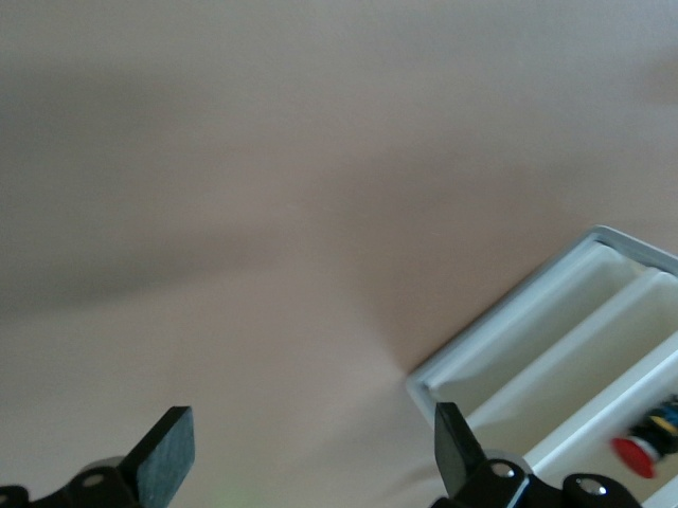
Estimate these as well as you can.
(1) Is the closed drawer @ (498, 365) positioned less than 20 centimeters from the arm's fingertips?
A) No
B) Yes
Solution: A) No
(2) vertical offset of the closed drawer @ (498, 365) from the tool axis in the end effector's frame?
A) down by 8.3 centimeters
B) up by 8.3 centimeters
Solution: A) down by 8.3 centimeters
